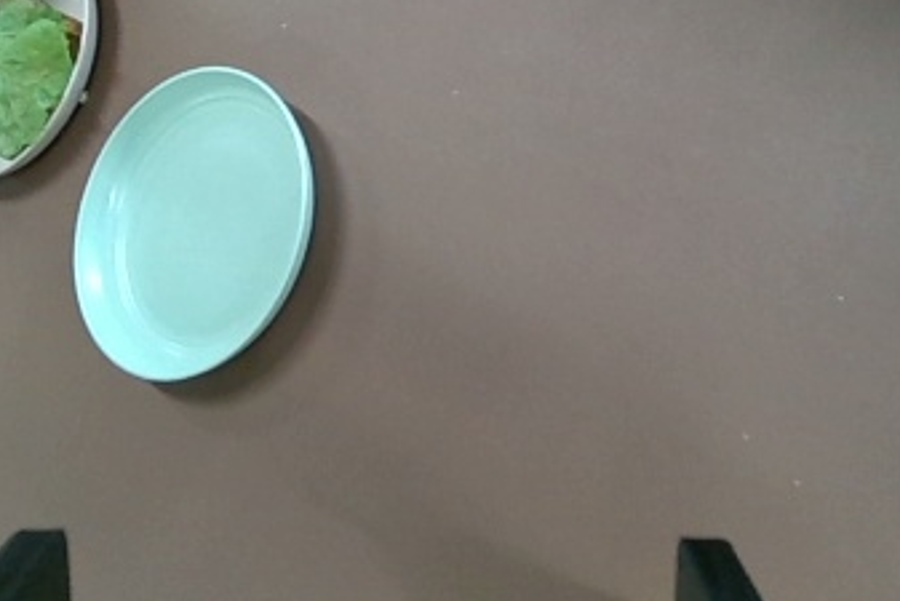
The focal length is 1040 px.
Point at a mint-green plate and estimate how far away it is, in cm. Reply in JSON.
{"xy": [196, 204], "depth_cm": 66.7}
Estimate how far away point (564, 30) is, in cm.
56.2
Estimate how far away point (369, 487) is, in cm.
55.6
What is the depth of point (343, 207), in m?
0.612
